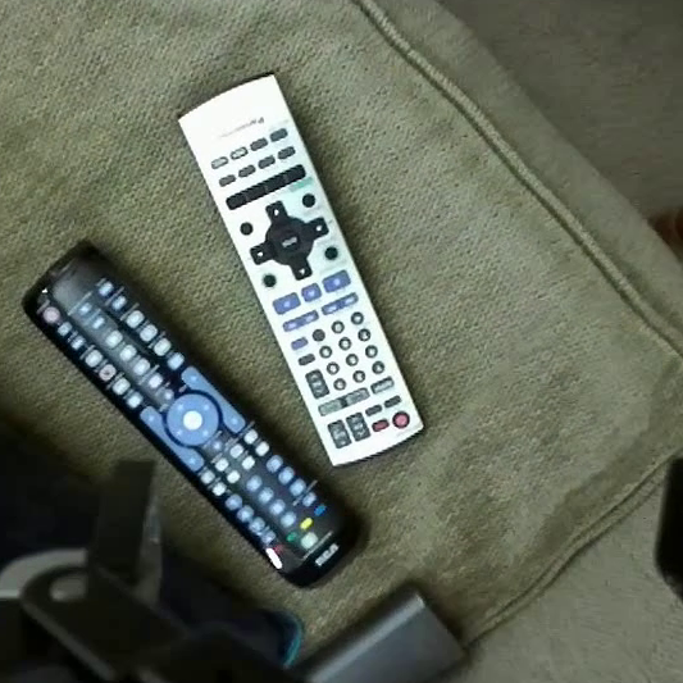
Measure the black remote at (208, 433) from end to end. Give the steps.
True size ~ 20.5 cm
Endpoints: (49, 270), (338, 566)
Size in pixels = sqrt((338 - 49)**2 + (566 - 270)**2) = 414 px
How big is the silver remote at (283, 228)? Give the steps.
True size ~ 19.0 cm
Endpoints: (224, 93), (380, 451)
Size in pixels = sqrt((380 - 224)**2 + (451 - 93)**2) = 391 px
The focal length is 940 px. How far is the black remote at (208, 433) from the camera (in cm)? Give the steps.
Depth = focal length * true size / size in pixels = 940 * 20.5 / 414 = 46.5 cm
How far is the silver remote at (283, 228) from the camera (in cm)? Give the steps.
Depth = focal length * true size / size in pixels = 940 * 19.0 / 391 = 45.7 cm
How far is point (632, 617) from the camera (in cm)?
43.3
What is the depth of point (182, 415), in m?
0.457
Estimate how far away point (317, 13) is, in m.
0.465
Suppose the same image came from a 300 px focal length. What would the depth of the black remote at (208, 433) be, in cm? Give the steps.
Depth = focal length * true size / size in pixels = 300 * 20.5 / 414 = 14.9 cm
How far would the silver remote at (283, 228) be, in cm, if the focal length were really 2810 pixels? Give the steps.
Depth = focal length * true size / size in pixels = 2810 * 19.0 / 391 = 136.5 cm
